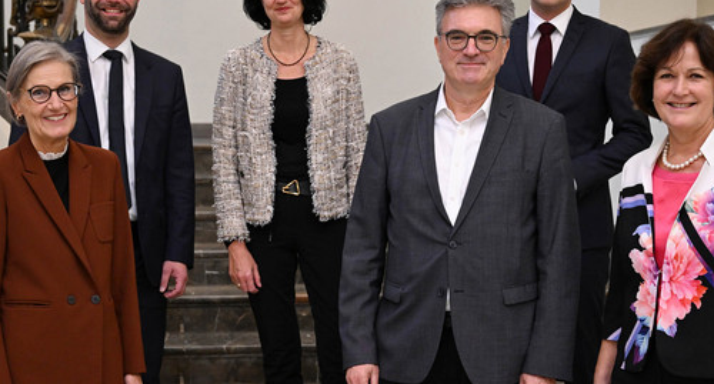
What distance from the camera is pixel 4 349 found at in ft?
7.55

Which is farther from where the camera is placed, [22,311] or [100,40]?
[100,40]

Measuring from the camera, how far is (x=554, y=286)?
2.32 metres

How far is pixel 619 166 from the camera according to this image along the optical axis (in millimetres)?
2840

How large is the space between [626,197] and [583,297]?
2.10 ft

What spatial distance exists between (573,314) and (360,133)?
1.06 metres

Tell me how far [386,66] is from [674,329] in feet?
18.9

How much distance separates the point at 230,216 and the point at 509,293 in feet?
3.50

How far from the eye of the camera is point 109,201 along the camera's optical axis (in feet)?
8.15

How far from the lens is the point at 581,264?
2.94 metres

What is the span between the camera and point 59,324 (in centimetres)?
234

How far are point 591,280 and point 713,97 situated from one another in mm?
845

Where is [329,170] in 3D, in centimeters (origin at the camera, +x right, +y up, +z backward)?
(-8, 6, -306)

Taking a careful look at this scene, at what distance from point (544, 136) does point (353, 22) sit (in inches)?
216

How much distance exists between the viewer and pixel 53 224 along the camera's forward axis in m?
2.36

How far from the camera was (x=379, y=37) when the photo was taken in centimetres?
776

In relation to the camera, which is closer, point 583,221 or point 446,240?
point 446,240

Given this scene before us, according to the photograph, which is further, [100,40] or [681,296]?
[100,40]

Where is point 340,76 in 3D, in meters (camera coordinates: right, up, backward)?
(-0.05, 0.36, -3.13)

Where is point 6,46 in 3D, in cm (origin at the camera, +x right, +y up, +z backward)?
(-193, 80, -553)

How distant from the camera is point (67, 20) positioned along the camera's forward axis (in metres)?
4.75
